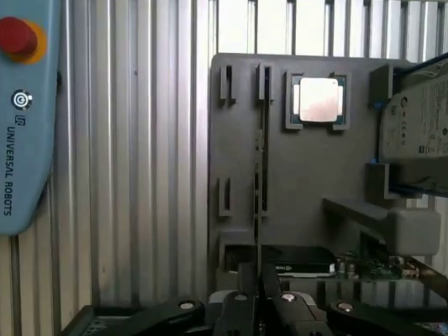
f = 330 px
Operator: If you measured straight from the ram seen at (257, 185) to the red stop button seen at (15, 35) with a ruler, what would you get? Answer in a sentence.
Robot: In the real scene, the ram seen at (257, 185) and the red stop button seen at (15, 35) are separated by 24.3 centimeters, point to point.
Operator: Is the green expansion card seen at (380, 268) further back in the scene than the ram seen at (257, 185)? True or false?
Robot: false
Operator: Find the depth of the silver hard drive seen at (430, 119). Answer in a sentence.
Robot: The silver hard drive seen at (430, 119) appears at a camera distance of 25.7 centimeters.
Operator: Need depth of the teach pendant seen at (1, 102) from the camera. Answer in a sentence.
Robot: From the viewpoint of this photo, the teach pendant seen at (1, 102) is 28.9 centimeters away.
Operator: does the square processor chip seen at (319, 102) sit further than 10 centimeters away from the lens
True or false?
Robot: true
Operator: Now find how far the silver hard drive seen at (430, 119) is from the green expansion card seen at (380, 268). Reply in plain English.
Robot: Straight-line distance, the green expansion card seen at (380, 268) to the silver hard drive seen at (430, 119): 12.9 centimeters.
